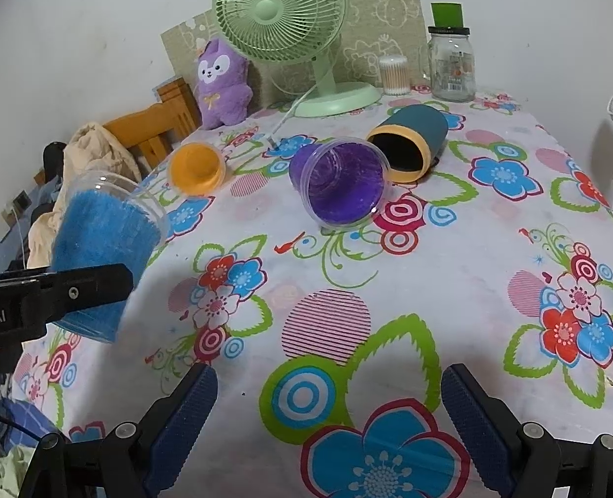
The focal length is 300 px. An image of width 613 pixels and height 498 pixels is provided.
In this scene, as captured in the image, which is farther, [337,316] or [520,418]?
[337,316]

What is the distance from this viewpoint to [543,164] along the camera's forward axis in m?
0.26

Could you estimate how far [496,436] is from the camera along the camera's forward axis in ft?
0.19

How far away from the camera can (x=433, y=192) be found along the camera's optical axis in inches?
10.30

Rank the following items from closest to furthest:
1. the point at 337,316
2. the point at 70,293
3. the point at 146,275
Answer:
the point at 70,293 → the point at 337,316 → the point at 146,275

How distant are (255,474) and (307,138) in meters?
0.41

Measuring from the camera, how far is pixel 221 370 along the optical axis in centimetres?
18.4

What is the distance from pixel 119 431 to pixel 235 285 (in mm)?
177

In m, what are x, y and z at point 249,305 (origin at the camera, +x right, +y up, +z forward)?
(-0.042, -0.041, 0.220)

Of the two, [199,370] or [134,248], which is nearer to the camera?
[199,370]

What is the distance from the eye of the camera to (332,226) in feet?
0.83

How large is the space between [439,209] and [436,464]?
200 mm

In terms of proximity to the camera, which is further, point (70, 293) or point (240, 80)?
point (240, 80)

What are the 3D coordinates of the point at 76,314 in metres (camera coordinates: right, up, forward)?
(-0.116, -0.028, 0.117)

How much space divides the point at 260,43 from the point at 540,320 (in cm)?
49.8

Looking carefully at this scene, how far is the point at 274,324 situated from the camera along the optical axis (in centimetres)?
20.1

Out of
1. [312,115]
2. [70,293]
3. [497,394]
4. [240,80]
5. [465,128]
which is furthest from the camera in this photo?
[240,80]

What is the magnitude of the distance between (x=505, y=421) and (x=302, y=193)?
0.642 ft

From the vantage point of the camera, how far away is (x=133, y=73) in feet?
2.10

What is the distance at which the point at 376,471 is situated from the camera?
0.12 m

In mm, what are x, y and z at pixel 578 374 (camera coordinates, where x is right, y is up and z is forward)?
(159, -68, 111)

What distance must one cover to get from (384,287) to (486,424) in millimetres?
135

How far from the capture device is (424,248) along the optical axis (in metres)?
0.21
